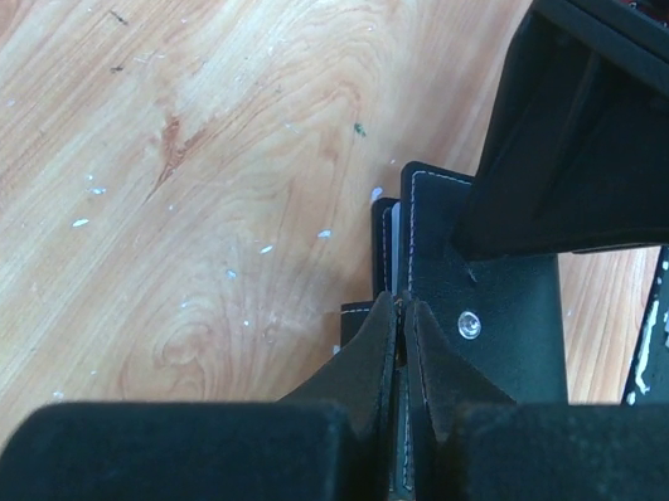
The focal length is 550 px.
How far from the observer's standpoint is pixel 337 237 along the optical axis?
194mm

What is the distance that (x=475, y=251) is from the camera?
167mm

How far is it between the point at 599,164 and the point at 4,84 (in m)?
0.168

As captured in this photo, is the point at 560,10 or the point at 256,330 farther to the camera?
the point at 256,330

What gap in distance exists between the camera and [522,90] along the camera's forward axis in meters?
0.135

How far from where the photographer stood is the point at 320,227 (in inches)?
7.60

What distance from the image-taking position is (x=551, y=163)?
5.18 inches

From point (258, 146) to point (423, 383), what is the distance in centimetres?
12.6

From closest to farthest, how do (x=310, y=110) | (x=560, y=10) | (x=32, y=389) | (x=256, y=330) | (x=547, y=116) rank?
(x=560, y=10)
(x=547, y=116)
(x=32, y=389)
(x=256, y=330)
(x=310, y=110)

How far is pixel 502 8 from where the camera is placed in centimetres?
24.6

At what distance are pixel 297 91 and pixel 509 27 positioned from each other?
0.115 meters

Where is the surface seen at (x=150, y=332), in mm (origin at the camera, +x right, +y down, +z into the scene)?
(-53, 24, 169)

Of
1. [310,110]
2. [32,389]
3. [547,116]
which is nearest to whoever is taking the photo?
[547,116]

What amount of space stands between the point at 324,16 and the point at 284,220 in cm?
8.5

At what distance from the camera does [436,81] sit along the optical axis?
0.224 meters

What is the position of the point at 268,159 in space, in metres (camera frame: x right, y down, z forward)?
(-0.022, -0.032, 0.192)

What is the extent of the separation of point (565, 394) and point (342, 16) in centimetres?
16.8

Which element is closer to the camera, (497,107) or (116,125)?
(497,107)

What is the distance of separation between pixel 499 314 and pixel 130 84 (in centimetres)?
14.3

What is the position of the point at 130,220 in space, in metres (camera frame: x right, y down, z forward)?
(-0.061, -0.009, 0.174)

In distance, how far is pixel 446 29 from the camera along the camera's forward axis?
232 mm

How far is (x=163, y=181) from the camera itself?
17.9 centimetres

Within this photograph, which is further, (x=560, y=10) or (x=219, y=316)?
(x=219, y=316)
